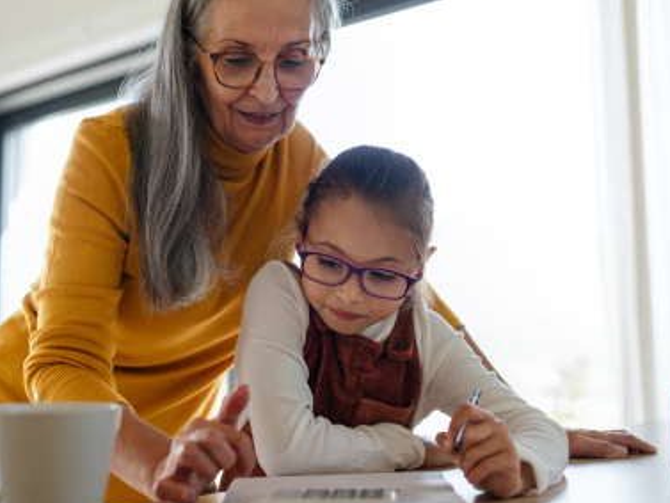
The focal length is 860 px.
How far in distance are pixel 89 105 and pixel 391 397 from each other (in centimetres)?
361

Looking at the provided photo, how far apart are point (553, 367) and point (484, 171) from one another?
0.68m

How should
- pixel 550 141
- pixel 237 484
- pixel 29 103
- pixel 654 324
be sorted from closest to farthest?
1. pixel 237 484
2. pixel 654 324
3. pixel 550 141
4. pixel 29 103

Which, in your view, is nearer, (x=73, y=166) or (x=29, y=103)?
(x=73, y=166)

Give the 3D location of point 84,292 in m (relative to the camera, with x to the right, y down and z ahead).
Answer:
(-0.29, 0.05, 1.01)

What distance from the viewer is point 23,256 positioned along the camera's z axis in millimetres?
4658

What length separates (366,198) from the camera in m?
1.07

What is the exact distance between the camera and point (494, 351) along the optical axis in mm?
2908

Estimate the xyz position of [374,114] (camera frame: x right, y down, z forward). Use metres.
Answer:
(0.14, -0.51, 3.19)

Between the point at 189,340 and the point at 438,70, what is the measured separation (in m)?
2.03

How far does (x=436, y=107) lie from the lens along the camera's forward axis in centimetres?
305

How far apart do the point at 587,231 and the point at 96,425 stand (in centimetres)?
234

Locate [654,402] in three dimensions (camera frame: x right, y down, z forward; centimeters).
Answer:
(82, 38, 223)

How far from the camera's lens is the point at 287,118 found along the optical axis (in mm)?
1243

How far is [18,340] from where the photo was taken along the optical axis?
1306 millimetres

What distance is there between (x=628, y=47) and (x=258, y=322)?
5.61 ft

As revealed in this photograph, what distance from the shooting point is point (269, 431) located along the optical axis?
0.91 metres

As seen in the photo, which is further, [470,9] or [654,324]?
[470,9]

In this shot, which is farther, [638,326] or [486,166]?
[486,166]

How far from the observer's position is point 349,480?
0.82 meters

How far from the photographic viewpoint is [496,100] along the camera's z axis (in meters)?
2.92

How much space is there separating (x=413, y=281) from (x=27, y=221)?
4.03 metres

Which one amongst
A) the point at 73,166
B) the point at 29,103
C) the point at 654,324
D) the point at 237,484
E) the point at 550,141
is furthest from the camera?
the point at 29,103
